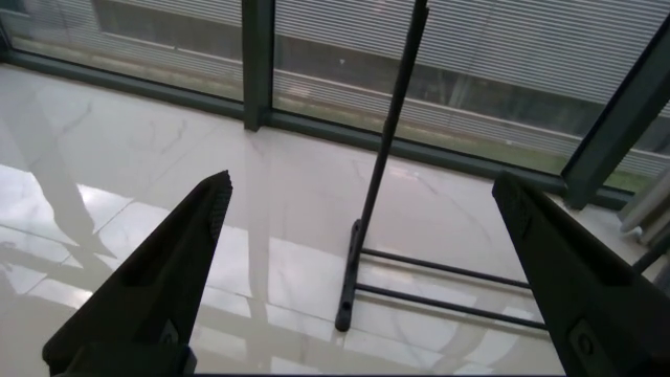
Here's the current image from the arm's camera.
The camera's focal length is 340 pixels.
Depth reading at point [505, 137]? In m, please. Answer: 1.473 meters
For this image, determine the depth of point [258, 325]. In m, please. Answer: 0.861 meters
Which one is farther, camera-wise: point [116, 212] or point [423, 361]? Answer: point [116, 212]
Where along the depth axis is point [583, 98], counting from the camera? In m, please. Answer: 1.324 meters
